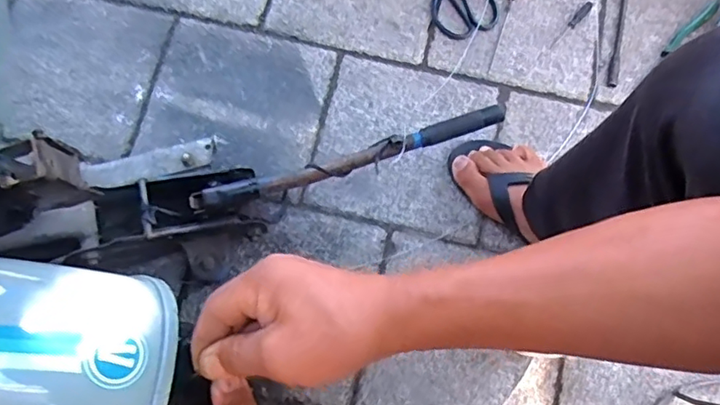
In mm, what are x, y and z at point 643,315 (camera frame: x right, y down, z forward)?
(143, 57, 288)

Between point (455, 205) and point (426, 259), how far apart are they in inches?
3.47

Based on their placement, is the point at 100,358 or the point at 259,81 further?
the point at 259,81

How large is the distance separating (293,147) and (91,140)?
0.935 ft

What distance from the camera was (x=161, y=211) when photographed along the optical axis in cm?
66.6

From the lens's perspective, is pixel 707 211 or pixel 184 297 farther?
pixel 184 297

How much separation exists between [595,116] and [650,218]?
58.7cm

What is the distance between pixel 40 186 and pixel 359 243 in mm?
394

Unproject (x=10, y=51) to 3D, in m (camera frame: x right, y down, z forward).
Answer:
(-0.507, -0.220, 0.827)

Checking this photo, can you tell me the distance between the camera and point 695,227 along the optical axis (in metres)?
0.279

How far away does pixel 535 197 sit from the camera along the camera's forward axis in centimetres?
67.2

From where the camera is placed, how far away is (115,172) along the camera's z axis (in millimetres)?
728

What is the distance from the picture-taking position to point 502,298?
0.320 meters

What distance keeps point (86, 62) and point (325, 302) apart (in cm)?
67.2

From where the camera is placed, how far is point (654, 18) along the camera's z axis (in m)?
0.866

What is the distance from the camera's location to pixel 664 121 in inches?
13.38

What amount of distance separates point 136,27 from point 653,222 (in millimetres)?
788

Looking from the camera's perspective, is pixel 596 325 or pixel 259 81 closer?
pixel 596 325

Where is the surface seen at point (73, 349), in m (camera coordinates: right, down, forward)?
(-0.162, 0.083, 0.322)

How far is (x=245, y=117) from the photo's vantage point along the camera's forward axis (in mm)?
819

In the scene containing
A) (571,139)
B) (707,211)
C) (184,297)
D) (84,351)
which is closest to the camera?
(707,211)

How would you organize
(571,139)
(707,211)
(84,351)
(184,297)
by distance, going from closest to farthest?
(707,211)
(84,351)
(184,297)
(571,139)

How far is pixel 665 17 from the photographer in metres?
0.866
